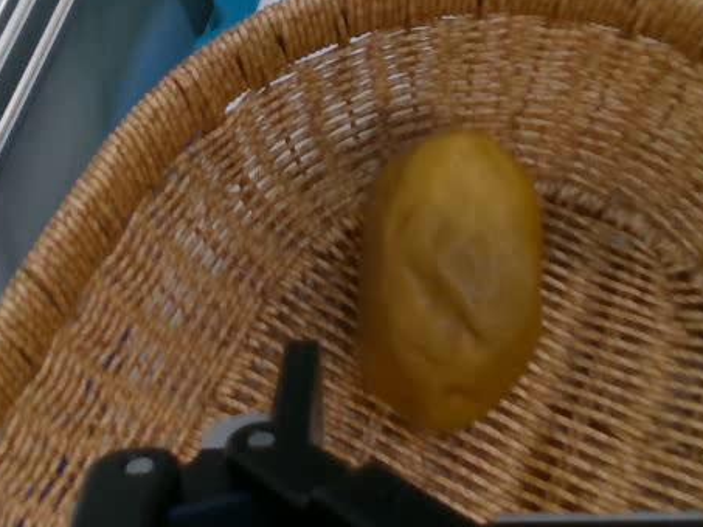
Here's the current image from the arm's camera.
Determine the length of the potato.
I'd put the potato at 9.0 cm.

